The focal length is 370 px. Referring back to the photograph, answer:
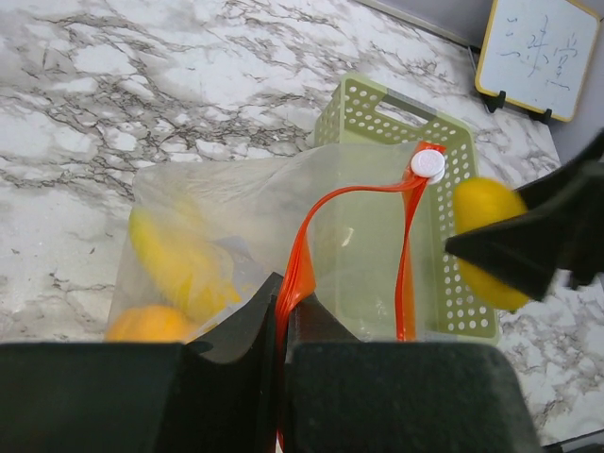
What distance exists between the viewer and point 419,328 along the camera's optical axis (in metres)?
0.456

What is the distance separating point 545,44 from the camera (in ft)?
2.295

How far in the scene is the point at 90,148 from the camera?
0.353 m

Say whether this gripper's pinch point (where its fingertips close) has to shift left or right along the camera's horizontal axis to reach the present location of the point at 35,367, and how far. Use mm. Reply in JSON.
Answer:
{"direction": "left", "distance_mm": 16}

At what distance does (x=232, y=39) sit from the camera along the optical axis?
47.6 cm

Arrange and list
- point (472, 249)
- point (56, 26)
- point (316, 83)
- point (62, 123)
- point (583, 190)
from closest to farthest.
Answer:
point (583, 190), point (472, 249), point (62, 123), point (56, 26), point (316, 83)

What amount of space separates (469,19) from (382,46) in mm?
241

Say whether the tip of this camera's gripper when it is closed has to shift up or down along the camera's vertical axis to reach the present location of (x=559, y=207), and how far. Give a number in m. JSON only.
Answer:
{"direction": "up", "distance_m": 0.034}

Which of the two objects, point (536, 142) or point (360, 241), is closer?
point (360, 241)

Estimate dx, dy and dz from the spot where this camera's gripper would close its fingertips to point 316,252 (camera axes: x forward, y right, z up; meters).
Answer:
(0.277, 0.020, -0.005)

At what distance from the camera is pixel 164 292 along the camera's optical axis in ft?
1.098

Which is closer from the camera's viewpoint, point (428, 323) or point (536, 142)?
point (428, 323)

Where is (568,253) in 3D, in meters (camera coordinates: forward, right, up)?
(0.241, 0.173, -0.014)

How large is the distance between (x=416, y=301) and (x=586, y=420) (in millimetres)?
341

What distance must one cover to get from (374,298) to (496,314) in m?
0.136

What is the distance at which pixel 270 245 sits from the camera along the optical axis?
0.403 metres

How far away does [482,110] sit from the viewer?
691 millimetres

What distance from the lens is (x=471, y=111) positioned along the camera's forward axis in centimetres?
67.1

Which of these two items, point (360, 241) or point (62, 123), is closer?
point (62, 123)

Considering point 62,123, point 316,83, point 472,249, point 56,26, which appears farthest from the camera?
point 316,83

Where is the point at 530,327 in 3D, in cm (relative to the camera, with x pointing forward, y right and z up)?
(55.3, 34.0, -14.4)

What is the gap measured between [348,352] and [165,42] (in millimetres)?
488

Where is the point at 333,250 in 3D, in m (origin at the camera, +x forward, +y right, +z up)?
(0.425, 0.032, -0.022)

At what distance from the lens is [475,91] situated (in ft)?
2.301

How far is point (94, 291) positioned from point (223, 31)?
13.96 inches

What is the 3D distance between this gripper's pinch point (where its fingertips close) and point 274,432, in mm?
76

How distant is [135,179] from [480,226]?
313 mm
